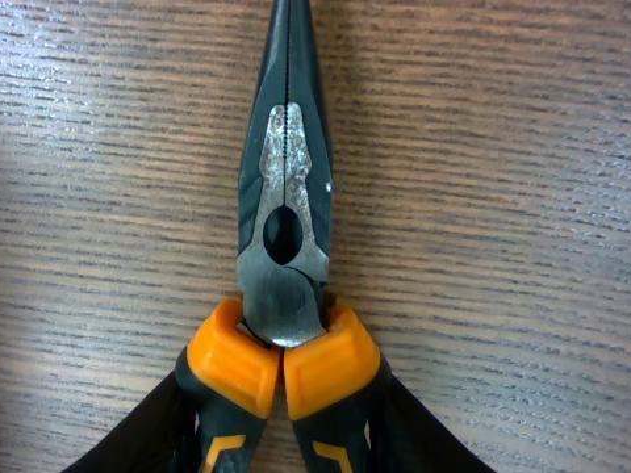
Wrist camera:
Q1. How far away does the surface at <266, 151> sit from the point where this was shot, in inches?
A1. 3in or so.

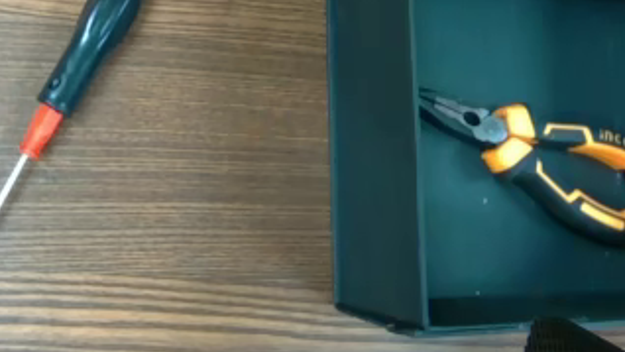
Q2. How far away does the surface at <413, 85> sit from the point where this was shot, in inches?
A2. 10in or so.

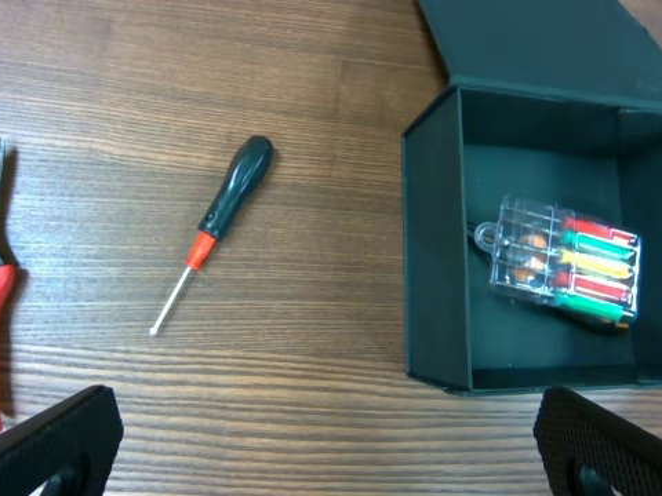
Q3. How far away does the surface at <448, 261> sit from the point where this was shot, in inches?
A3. 10in or so.

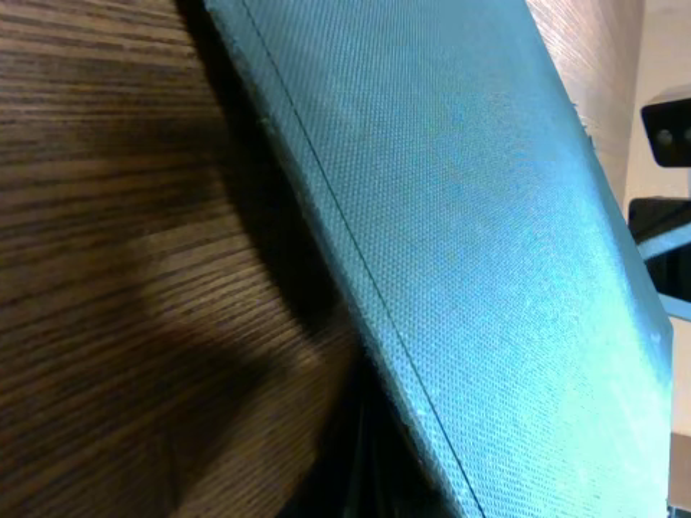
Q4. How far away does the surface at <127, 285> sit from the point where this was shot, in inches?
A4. 3in or so.

